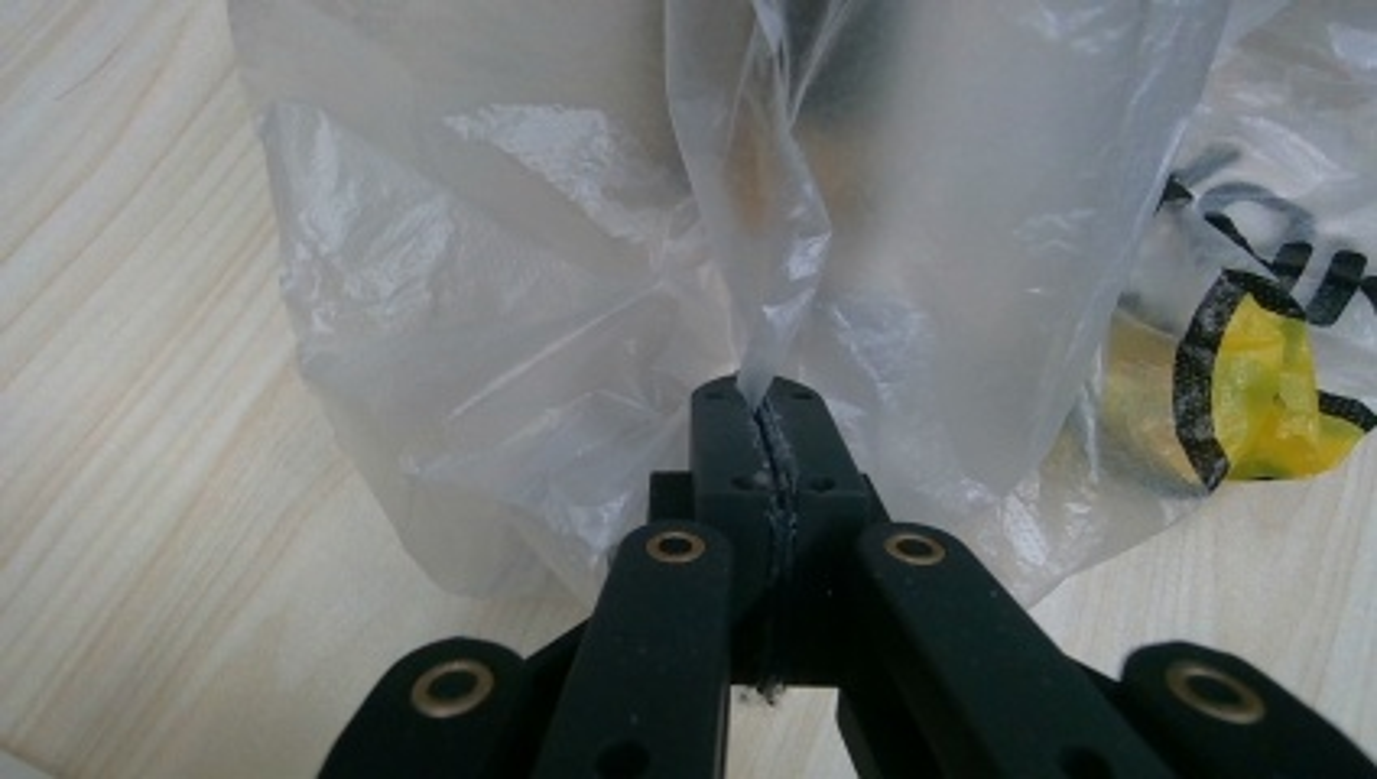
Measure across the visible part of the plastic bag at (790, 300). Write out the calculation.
Real size ≈ 18.3 cm
Edge pixels: (287, 300), (1112, 300)
Size in the image = 1112 - 287 = 825 px
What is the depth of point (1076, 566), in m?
0.14
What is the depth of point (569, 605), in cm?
14.3
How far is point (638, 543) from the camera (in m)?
0.07
